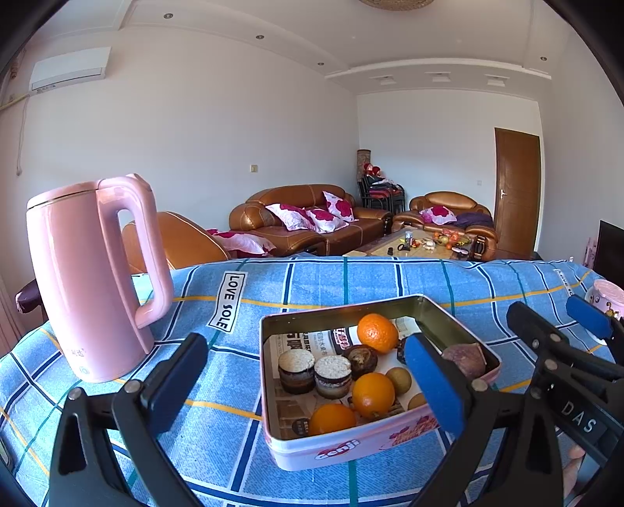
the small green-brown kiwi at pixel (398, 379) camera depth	0.180 m
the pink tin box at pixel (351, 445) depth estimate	0.118 m
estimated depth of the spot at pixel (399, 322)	0.282 m
